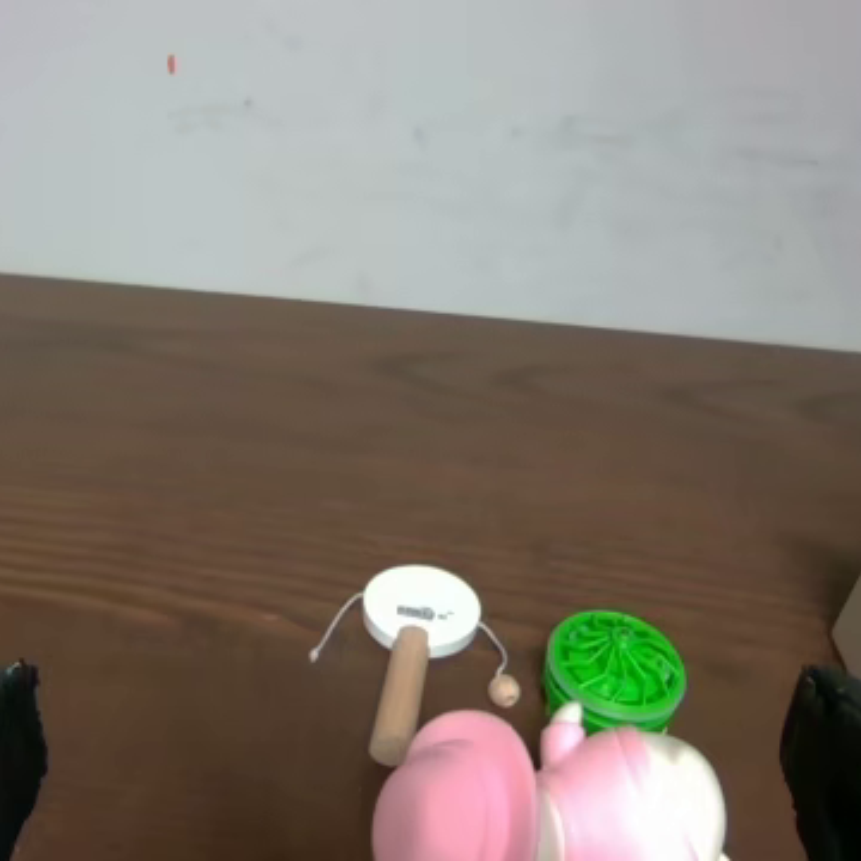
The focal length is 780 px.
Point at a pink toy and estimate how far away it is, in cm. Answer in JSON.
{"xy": [618, 802], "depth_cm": 22.3}
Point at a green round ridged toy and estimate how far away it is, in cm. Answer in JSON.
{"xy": [613, 661], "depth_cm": 29.1}
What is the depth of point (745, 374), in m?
0.563
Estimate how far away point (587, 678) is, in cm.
28.4
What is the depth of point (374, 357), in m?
0.547
